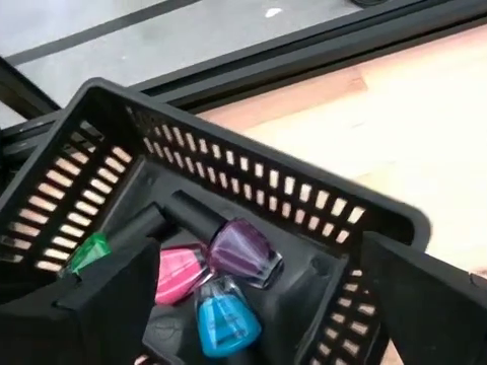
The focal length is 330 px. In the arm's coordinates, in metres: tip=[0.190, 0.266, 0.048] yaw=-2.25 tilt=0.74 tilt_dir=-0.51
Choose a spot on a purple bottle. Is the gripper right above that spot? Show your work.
Purple bottle: at (242, 257)
Going straight down, the gripper lands at: (265, 260)
Error right in the picture ≈ -0.010 m
Error up in the picture ≈ 0.001 m
Picture right, in the arm's axes = (cos(yaw), sin(yaw)) = (cos(-2.25), sin(-2.25)) = (-0.628, -0.778)
Picture up, in the arm's axes = (-sin(yaw), cos(yaw)) = (0.778, -0.628)
Move = error right * picture right + error up * picture up = -0.010 * (-0.628, -0.778) + 0.001 * (0.778, -0.628) = (0.007, 0.007) m
New position = tip + move = (0.190, 0.266) + (0.007, 0.007) = (0.197, 0.273) m
Distance to move = sqrt(0.007^2 + 0.007^2) = 0.010 m
Lined up (within 0.02 m)? 0.010 < 0.02, so yes
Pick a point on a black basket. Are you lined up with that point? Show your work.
Black basket: at (123, 140)
Going straight down, the gripper lands at: (265, 260)
Error right in the picture ≈ -0.073 m
Error up in the picture ≈ 0.065 m
Picture right, in the arm's axes = (cos(yaw), sin(yaw)) = (cos(-2.25), sin(-2.25)) = (-0.628, -0.778)
Picture up, in the arm's axes = (-sin(yaw), cos(yaw)) = (0.778, -0.628)
Move = error right * picture right + error up * picture up = -0.073 * (-0.628, -0.778) + 0.065 * (0.778, -0.628) = (0.096, 0.016) m
New position = tip + move = (0.190, 0.266) + (0.096, 0.016) = (0.286, 0.282) m
Distance to move = sqrt(0.096^2 + 0.016^2) = 0.097 m
Lined up (within 0.02 m)? 0.097 >= 0.02, so no
